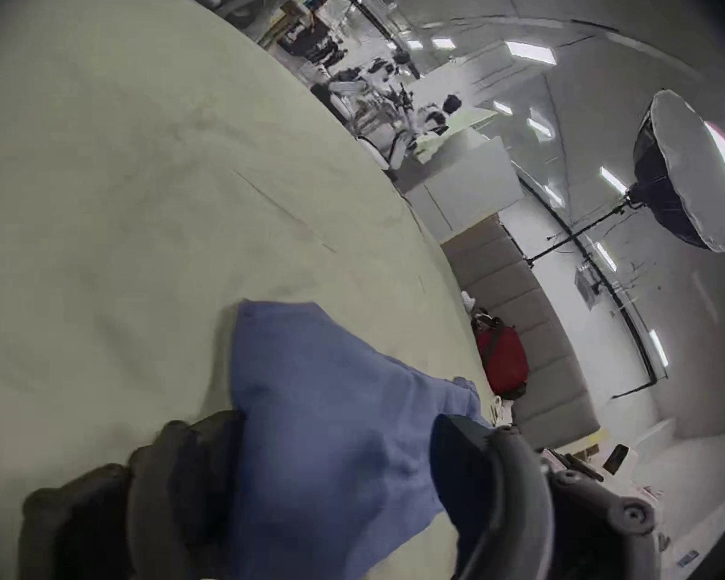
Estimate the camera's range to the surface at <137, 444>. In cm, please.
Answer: 5.6 cm
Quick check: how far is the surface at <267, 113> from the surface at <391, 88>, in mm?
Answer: 3288 mm
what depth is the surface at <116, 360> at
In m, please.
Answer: 0.064 m
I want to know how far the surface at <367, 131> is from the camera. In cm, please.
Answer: 345.0 cm
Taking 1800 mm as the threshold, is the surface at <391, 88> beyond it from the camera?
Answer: yep
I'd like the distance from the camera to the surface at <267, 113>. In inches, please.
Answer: 12.0 in
